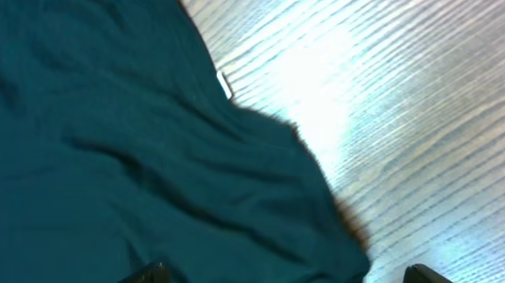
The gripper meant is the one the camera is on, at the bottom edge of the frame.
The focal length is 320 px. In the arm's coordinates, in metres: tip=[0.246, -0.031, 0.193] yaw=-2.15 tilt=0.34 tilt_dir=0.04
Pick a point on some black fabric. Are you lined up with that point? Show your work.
Black fabric: pixel (132, 175)
Going straight down, the gripper lands at: (331, 166)
Offset right in the image ≈ -0.206 m
Offset up in the image ≈ -0.018 m
Image right, in the arm's axes = (cos(yaw), sin(yaw)) = (cos(-2.15), sin(-2.15)) = (-0.547, -0.837)
Image up, in the arm's axes = (-sin(yaw), cos(yaw)) = (0.837, -0.547)
Move = offset right · image right + offset up · image up = -0.206 · (-0.547, -0.837) + (-0.018) · (0.837, -0.547) = (0.098, 0.182) m
New position = tip + move = (0.246, -0.031) + (0.098, 0.182) = (0.344, 0.151) m
Length of the move = √(0.098² + 0.182²) = 0.207 m
Lined up (within 0.02 m)? 0.207 ≥ 0.02, so no
